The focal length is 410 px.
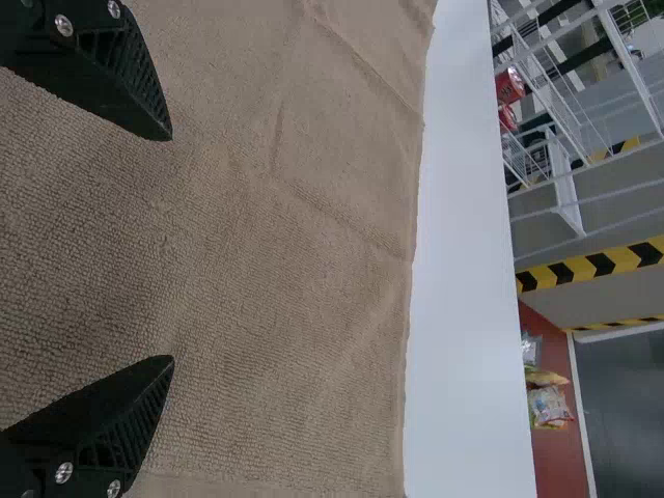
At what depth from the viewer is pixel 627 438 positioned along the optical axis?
117.99 inches

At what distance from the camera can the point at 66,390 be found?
172 mm

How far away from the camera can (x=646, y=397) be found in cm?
366.4

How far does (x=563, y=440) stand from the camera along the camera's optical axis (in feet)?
7.511

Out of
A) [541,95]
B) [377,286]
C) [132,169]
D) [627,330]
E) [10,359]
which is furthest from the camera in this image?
[627,330]

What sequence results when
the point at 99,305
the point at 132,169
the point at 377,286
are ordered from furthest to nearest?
the point at 377,286 > the point at 132,169 > the point at 99,305

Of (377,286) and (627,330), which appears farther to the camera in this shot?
(627,330)

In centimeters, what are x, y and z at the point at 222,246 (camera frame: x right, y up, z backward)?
(-6.7, 0.0, -24.1)

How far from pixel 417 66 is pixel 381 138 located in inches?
6.52

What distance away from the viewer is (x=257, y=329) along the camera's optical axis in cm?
24.1

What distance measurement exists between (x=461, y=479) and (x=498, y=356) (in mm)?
142

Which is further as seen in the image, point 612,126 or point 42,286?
point 612,126

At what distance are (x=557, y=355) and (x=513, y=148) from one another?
1385mm

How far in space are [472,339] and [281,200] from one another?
24.4 centimetres

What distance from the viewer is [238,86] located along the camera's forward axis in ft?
0.940

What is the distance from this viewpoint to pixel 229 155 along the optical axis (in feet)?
0.865

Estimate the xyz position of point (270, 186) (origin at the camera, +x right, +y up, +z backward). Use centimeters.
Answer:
(-4.5, 4.1, -28.0)

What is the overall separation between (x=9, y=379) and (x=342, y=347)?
17.9cm

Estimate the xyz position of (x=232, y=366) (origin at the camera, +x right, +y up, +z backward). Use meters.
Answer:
(-0.057, -0.066, -0.224)

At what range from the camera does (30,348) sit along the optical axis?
16.7 cm

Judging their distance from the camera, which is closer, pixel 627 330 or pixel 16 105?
pixel 16 105

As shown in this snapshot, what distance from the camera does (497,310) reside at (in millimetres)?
456

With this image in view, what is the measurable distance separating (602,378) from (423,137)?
11.084ft
